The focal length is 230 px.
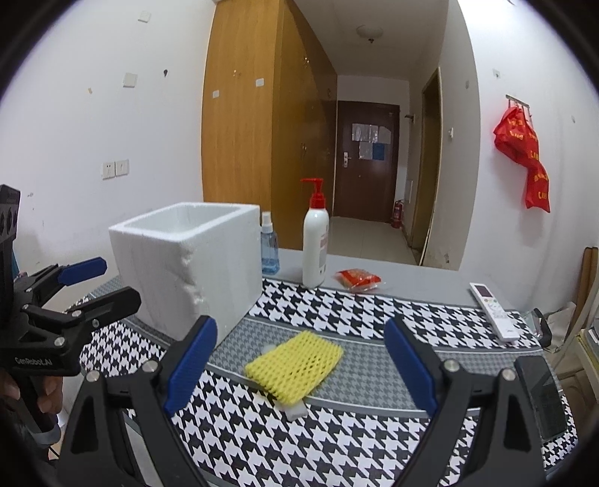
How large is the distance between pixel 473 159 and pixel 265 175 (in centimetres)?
132.3

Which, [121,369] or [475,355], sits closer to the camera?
[121,369]

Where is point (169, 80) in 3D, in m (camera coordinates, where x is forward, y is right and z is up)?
(0.966, -0.838, 1.121)

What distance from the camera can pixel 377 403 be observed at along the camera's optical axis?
8.03 inches

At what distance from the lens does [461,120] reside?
106.5 centimetres

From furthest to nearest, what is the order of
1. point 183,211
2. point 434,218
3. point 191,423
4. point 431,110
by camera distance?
point 431,110 > point 434,218 > point 183,211 > point 191,423

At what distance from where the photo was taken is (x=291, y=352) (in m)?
0.255

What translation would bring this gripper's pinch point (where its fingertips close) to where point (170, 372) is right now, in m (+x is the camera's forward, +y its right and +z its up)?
(-0.063, -0.049, -0.007)

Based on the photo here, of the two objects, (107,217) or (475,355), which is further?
(107,217)

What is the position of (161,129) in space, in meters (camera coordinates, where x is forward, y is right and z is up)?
(1.073, -0.859, 0.781)

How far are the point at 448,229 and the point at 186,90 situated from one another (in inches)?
83.19

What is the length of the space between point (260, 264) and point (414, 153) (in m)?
3.148

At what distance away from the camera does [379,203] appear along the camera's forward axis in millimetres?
3605

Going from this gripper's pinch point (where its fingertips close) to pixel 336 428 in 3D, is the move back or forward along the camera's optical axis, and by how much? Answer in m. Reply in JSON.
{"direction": "forward", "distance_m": 0.050}

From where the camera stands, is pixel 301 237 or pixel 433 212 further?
pixel 301 237

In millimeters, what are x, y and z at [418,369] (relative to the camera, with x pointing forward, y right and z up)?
(72, 45, -44)

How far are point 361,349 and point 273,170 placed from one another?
1376mm

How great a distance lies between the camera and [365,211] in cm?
372.5

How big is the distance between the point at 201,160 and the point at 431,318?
5.679 ft

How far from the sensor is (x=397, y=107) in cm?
288.9

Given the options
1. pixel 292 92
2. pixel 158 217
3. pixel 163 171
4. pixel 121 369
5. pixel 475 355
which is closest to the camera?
pixel 121 369

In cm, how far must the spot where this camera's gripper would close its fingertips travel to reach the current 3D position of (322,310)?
24.7

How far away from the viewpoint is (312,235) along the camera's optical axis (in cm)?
38.9

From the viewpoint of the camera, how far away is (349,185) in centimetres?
364.7

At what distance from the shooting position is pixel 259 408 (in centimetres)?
20.1

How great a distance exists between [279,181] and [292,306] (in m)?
1.340

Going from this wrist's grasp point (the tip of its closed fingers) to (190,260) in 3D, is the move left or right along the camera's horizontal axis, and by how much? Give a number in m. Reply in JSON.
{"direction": "left", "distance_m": 0.112}
